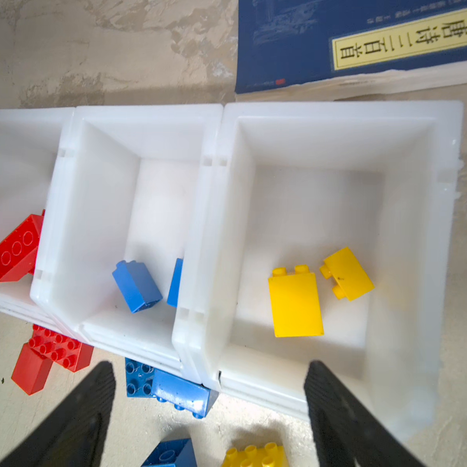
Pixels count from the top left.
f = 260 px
1. In the real world, how long is the yellow-brick bin at (x=415, y=242), in meters? A rough figure will do.
Estimated 0.18 m.
2. How far away from the viewer does the yellow container at (x=447, y=133) sit, in meters? A rough figure will do.
Its depth is about 0.13 m.
3. How far does the yellow-brick bin at (x=415, y=242) lie from the point of view of this shot, in meters? A rough figure will do.
Looks like 0.13 m.
